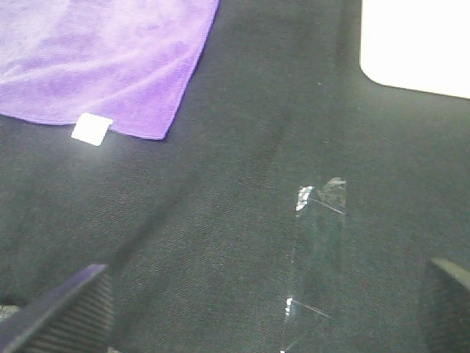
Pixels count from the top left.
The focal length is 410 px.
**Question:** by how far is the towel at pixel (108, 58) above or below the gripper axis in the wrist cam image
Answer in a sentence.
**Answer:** Relative to where the jaws point in the wrist view, the towel at pixel (108, 58) is 3.8 cm up.

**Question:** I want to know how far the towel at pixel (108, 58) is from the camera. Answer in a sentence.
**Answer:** Along the camera's viewing axis, the towel at pixel (108, 58) is 46.2 cm out.

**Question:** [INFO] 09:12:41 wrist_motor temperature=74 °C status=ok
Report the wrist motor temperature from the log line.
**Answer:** 74 °C

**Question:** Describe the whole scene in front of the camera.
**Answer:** A dark, fabric-like surface fills most of the view, with a purple cloth bearing a small white tag at the upper left and part of a white object with a rounded corner at the upper right. A shiny, clear strip lies on the surface right of centre. Blurry, dark ridged gripper fingers show at the lower left and right edges.

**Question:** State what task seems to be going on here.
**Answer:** The gripper may be about to handle or fold the cloth, but nothing is being held so the task isn't certain.

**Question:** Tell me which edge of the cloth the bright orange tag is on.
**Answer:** The tag is white, on the lower edge.

